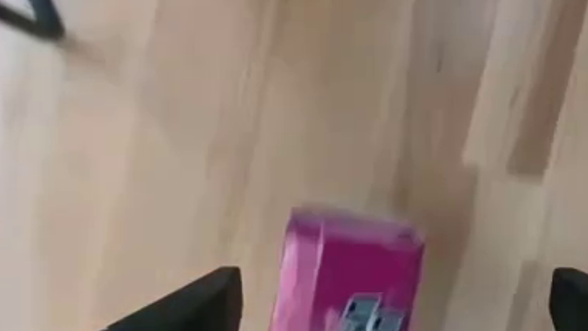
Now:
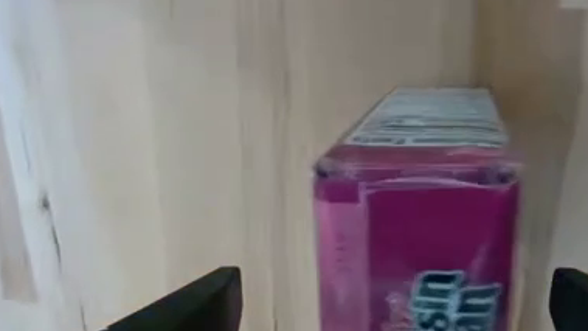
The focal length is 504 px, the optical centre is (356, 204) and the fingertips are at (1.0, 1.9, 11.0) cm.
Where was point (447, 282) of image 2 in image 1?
[369, 304]
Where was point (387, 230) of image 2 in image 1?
[332, 267]
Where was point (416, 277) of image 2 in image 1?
[349, 299]
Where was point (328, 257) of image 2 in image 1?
[288, 282]
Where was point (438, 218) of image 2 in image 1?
[369, 262]
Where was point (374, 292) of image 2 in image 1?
[315, 311]
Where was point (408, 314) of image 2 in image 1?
[338, 329]
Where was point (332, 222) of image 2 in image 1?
[296, 256]
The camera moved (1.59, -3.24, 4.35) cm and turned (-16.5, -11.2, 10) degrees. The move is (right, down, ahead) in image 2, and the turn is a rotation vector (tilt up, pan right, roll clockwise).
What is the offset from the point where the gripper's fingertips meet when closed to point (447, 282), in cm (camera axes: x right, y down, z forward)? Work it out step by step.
Match in image 1: (369, 304)
Lens distortion: small
With the camera's turn undone = (369, 304) rotated by (16.5, 11.2, -10) degrees = (473, 146)
Disparity in y = 146 - 282 = -136 px
Pixels from centre = 146 - 204 = -58 px
Depth = (focal length * move down - pixels from centre * move ahead) / disparity = (504 * (-3.24) - (-58) * 4.35) / (-136) = (-1632.96 - (-252.3)) / (-136) = -1380.66 / (-136) = 10.2 cm
Right of the camera = (x - centre x) * depth / focal length = (447 - 356) * 10.2 / 504 = 1.8 cm
Down from the camera = (y - centre y) * depth / focal length = (282 - 204) * 10.2 / 504 = 1.6 cm
From the fingertips = (right, down, depth) - fingertips = (1.8, 1.6, 10.2) - (1.0, 1.9, 11.0) = (0.8, -0.3, -0.8) cm
Would the fingertips close on that exact spot? yes
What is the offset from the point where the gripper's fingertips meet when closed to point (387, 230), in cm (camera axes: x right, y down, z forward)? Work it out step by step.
Match in image 1: (332, 267)
Lens distortion: small
With the camera's turn undone = (332, 267) rotated by (16.5, 11.2, -10) degrees = (430, 115)
Disparity in y = 115 - 230 = -115 px
Pixels from centre = 115 - 204 = -89 px
Depth = (focal length * move down - pixels from centre * move ahead) / disparity = (504 * (-3.24) - (-89) * 4.35) / (-115) = (-1632.96 - (-387.15)) / (-115) = -1245.81 / (-115) = 10.8 cm
Right of the camera = (x - centre x) * depth / focal length = (387 - 356) * 10.8 / 504 = 0.7 cm
Down from the camera = (y - centre y) * depth / focal length = (230 - 204) * 10.8 / 504 = 0.6 cm
From the fingertips = (right, down, depth) - fingertips = (0.7, 0.6, 10.8) - (1.0, 1.9, 11.0) = (-0.3, -1.3, -0.2) cm
Would the fingertips close on that exact spot? maybe
